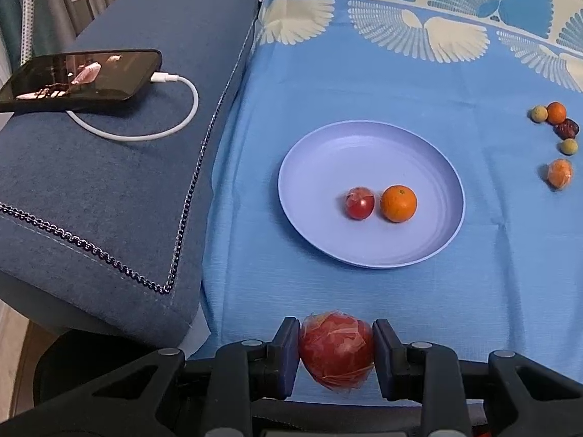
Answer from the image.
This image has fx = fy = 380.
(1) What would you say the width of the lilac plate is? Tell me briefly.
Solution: Maybe 20.1 centimeters.
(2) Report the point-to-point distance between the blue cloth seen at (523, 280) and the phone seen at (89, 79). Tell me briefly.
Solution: Close to 46.4 centimeters.
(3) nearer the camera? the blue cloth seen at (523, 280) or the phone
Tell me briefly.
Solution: The phone is closer.
